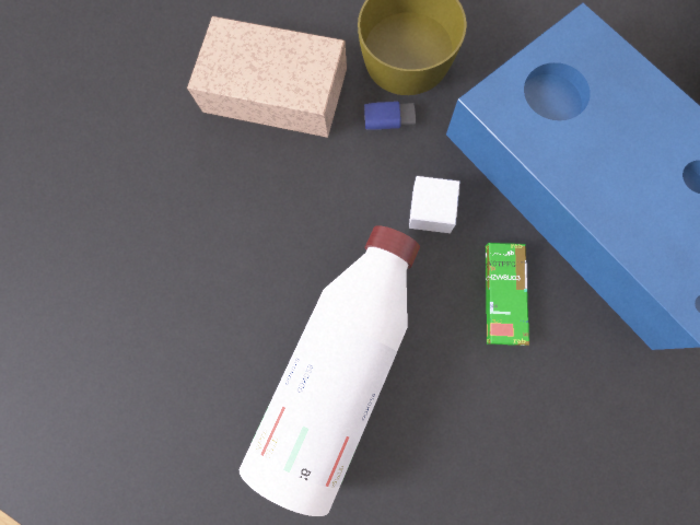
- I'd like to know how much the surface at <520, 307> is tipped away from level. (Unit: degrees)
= 0
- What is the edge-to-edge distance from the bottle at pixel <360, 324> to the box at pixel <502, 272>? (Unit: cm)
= 4.7
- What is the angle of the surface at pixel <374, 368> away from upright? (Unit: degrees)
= 45
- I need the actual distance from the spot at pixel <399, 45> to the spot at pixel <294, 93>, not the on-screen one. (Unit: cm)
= 8.9
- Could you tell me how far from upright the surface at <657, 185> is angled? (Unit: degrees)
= 90
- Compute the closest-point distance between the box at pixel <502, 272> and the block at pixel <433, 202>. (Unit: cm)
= 2.4
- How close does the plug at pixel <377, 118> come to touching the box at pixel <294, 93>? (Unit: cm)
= 2.0
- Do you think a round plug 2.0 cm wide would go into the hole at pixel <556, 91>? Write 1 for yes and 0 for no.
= 1
